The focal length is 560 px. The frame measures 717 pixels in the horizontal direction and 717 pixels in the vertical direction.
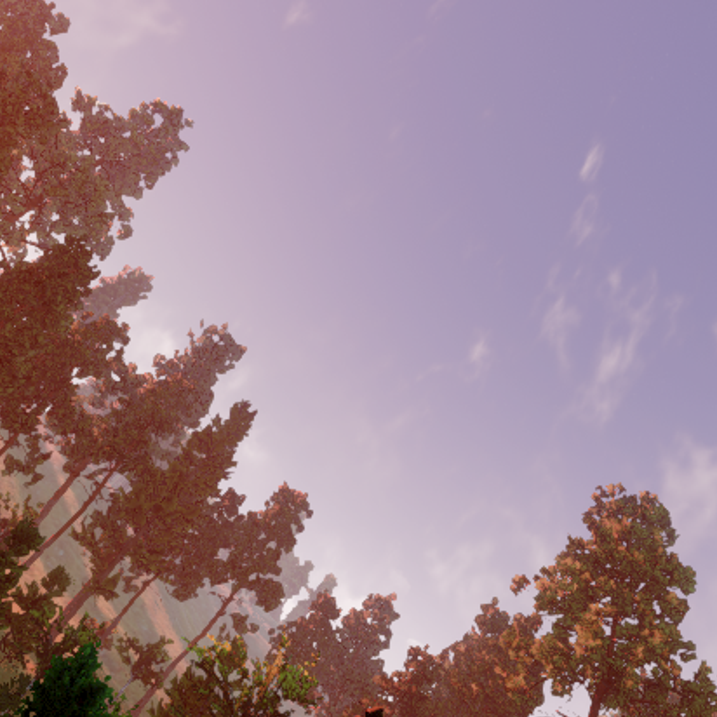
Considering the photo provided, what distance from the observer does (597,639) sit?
168 ft

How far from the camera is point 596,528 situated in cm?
6641

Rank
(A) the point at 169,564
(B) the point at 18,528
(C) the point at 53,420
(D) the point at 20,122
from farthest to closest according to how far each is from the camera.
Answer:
(A) the point at 169,564, (C) the point at 53,420, (D) the point at 20,122, (B) the point at 18,528

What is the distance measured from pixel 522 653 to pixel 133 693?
143ft

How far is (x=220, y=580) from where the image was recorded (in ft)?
194

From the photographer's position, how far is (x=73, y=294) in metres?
48.5

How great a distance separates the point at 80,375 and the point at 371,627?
1945 inches

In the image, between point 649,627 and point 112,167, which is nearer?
point 649,627

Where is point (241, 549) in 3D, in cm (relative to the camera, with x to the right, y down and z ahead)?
(-1378, 2213, 6241)

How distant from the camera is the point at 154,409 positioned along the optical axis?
2336 inches

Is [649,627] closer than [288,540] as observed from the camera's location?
Yes

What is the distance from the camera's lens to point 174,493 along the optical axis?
58307 mm

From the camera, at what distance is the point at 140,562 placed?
2271 inches

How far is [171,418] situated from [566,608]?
4814cm

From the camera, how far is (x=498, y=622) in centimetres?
6841

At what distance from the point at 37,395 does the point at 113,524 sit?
15.3m

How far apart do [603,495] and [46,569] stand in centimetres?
7370

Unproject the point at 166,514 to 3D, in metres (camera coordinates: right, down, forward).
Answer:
(-19.98, 16.14, 55.06)

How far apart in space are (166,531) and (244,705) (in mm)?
29642

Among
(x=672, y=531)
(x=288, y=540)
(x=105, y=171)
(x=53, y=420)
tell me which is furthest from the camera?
(x=105, y=171)

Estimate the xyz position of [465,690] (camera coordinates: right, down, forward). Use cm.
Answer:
(1132, 3608, 6034)

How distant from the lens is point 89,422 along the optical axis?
54249 mm

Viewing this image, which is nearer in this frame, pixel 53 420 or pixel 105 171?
pixel 53 420
